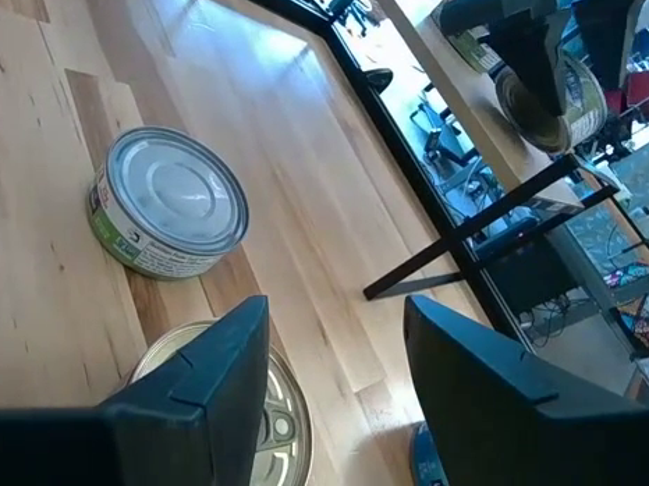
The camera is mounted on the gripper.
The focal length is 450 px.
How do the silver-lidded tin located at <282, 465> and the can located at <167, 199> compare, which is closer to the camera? the silver-lidded tin
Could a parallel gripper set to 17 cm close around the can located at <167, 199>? yes
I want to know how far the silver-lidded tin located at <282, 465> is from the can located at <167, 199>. 14.0 cm
